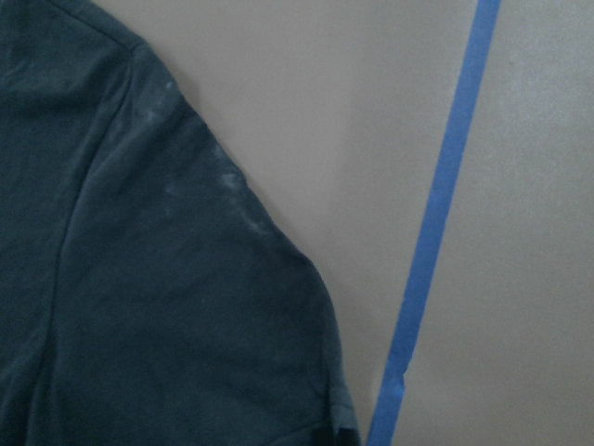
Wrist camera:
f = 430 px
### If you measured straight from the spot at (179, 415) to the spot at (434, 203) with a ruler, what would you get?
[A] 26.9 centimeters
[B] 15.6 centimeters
B

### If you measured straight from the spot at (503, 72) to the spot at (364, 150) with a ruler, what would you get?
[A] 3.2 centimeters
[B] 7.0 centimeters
B

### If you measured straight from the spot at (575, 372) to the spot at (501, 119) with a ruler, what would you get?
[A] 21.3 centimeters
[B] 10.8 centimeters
B

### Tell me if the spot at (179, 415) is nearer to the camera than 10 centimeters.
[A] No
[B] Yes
A

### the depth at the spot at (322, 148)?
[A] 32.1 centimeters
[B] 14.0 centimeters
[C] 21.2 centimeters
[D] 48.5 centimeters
C

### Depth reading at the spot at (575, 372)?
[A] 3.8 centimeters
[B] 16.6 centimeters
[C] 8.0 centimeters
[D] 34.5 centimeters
B

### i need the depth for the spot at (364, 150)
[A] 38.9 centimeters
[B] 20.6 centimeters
B

